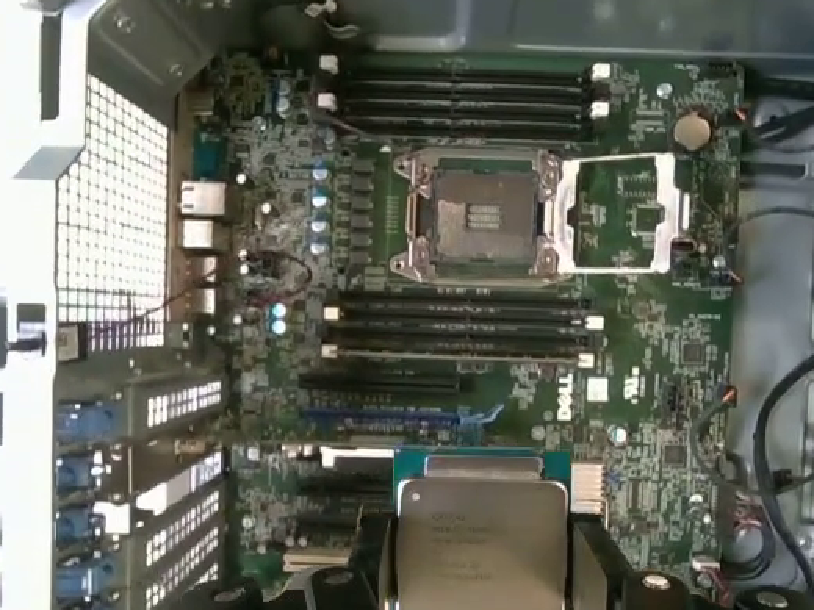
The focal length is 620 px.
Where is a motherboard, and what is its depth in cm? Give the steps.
Position in the image: (482, 244)
Opposite edges: (234, 319), (730, 319)
Size in pixels = 730 - 234 = 496 px
Physical size ≈ 28.0 cm
Distance from the camera = focal length · physical size / size in pixels = 620 · 28.0 / 496 = 35.0 cm
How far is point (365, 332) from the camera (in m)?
0.34
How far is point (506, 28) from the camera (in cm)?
32.0
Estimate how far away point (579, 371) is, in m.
0.35
